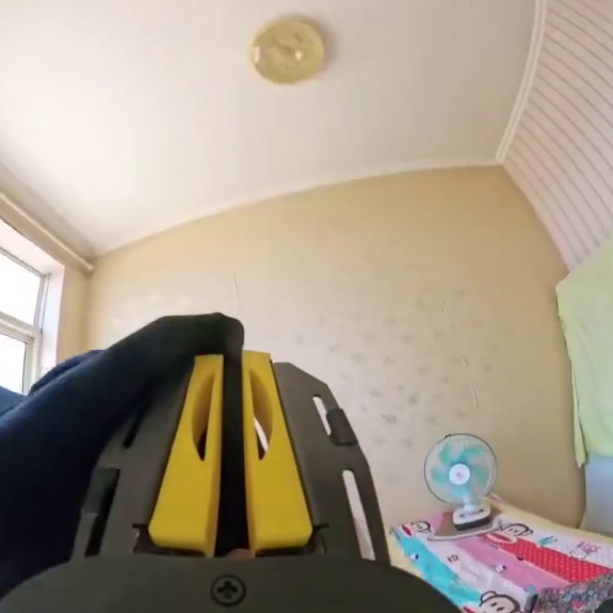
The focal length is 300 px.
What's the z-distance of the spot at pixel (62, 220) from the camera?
2.01 metres.
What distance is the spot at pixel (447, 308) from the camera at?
1.97 metres.
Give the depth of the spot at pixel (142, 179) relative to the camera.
2.04 metres.
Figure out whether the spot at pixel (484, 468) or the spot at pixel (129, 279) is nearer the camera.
The spot at pixel (484, 468).
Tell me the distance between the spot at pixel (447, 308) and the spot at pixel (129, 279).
2.49 metres.
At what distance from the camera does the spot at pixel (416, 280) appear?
2.05 metres.
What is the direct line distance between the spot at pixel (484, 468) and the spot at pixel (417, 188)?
2.03 metres.
